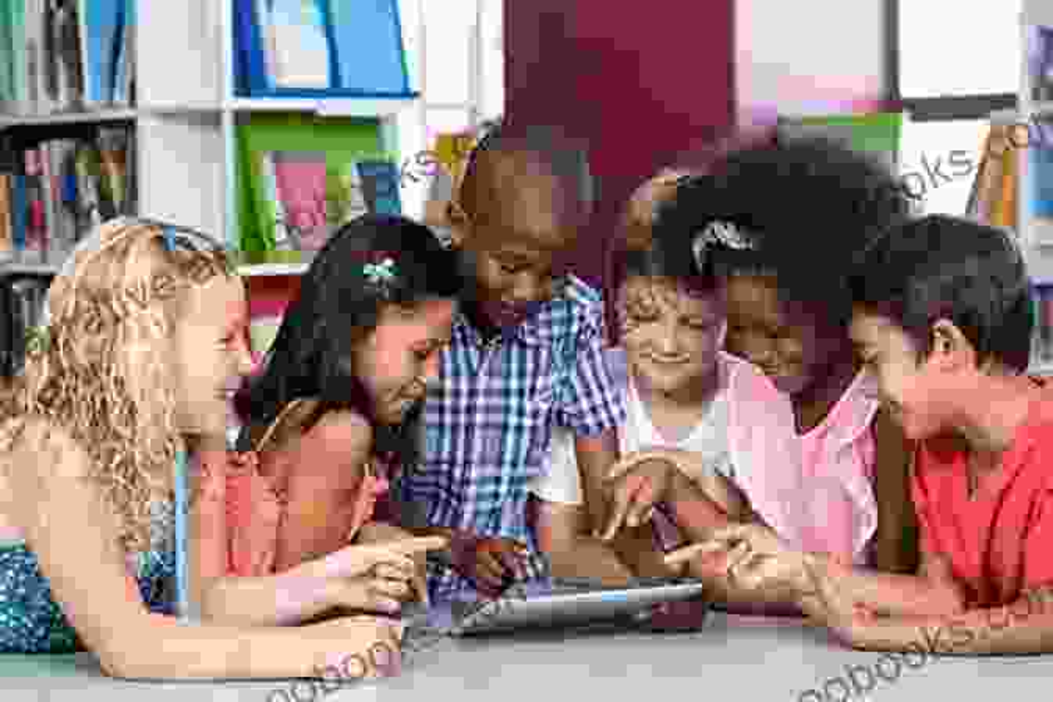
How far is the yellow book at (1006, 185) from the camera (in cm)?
386.5
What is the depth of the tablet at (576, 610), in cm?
168.5
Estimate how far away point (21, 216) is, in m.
4.387
